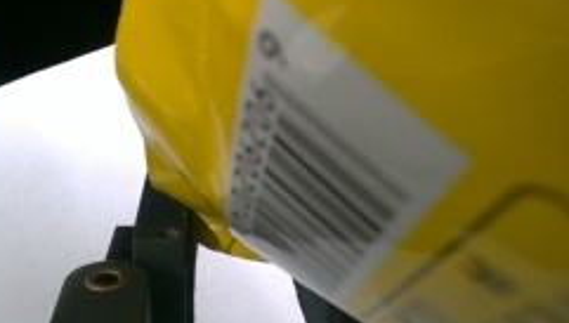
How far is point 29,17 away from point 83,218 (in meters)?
0.600

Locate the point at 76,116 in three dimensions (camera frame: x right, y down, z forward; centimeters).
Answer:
(-13.8, -3.0, 32.5)

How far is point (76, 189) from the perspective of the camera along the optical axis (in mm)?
281

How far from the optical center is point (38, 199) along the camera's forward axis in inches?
10.85

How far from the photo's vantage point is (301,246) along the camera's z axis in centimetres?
6.7

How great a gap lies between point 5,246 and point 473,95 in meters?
0.270

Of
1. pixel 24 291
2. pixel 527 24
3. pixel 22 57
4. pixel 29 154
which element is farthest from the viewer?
pixel 22 57

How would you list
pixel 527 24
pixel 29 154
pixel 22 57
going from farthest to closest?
pixel 22 57 → pixel 29 154 → pixel 527 24

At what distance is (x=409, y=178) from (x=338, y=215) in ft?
0.037

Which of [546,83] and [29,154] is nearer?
[546,83]

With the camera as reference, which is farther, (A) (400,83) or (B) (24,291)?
(B) (24,291)

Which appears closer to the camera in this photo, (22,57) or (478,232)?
(478,232)

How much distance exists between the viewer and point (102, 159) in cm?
29.7

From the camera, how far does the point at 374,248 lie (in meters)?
0.058

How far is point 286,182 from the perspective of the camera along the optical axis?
6.2 centimetres

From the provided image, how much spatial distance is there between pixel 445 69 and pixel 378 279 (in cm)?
2.7

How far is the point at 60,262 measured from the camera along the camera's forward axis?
246mm

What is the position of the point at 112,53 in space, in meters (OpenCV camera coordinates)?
(-0.130, -0.083, 0.376)

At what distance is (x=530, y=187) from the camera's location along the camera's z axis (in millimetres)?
44

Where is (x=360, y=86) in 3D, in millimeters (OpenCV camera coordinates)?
(7, -7, 48)

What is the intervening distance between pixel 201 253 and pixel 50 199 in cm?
9.9

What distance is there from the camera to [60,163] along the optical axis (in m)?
0.295
